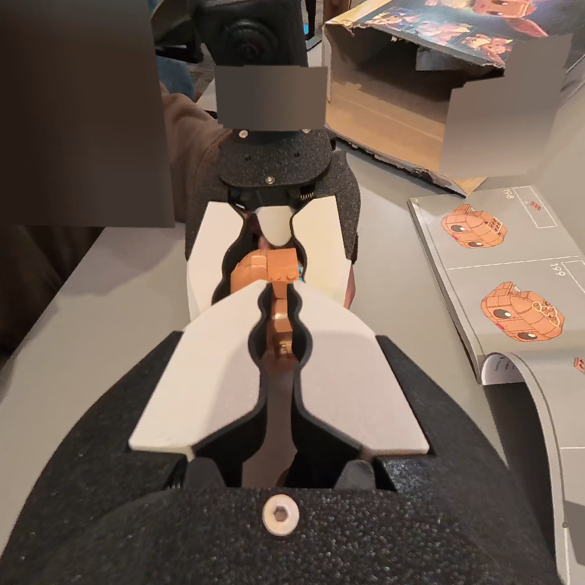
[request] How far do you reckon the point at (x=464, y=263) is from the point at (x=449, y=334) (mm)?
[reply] About 72 mm.
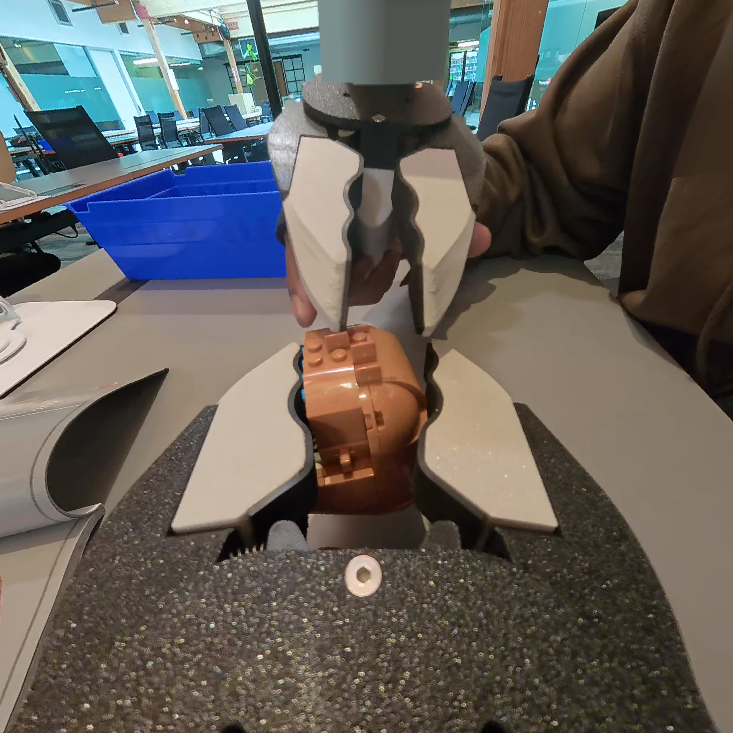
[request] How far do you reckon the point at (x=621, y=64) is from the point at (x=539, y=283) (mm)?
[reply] About 176 mm.
